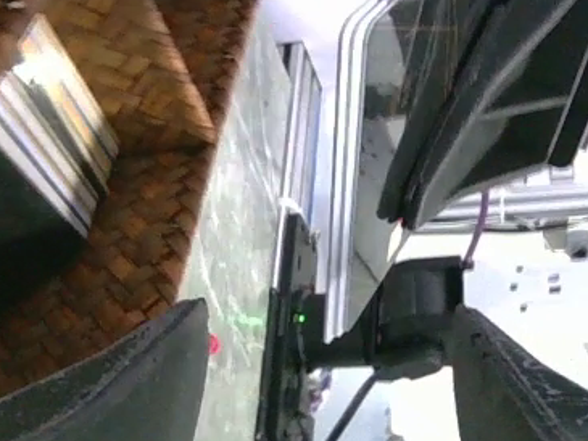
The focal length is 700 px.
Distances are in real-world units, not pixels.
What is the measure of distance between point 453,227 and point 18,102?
73.3cm

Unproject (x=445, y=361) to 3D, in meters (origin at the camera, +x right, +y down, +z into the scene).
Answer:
(0.115, 0.106, 0.516)

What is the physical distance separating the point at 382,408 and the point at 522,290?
1.699 feet

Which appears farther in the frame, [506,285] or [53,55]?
[506,285]

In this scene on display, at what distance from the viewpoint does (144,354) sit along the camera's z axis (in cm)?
11.0

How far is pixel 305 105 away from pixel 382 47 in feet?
1.898

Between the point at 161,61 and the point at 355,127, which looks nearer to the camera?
the point at 355,127

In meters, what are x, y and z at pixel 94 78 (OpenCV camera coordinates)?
(-0.068, -0.049, 0.249)

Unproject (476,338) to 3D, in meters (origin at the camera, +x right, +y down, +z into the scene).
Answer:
(0.031, 0.020, 0.116)

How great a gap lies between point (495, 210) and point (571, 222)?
0.107 meters

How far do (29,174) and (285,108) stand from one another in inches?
17.31

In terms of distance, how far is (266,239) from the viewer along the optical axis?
21.93 inches

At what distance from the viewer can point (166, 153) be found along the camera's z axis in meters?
0.271

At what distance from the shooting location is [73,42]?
0.238 metres

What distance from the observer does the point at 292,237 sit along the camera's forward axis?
1.977 ft

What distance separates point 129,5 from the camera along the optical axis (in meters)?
0.223

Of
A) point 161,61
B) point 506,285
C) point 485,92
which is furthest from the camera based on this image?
point 506,285

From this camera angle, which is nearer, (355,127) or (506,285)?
(355,127)

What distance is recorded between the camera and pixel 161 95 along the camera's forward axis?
251 mm

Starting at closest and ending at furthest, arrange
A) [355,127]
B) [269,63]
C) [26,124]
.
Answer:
[355,127] → [26,124] → [269,63]

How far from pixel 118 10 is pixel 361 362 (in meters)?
0.385

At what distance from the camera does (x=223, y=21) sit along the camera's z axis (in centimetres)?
31.4

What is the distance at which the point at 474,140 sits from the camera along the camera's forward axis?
0.191m
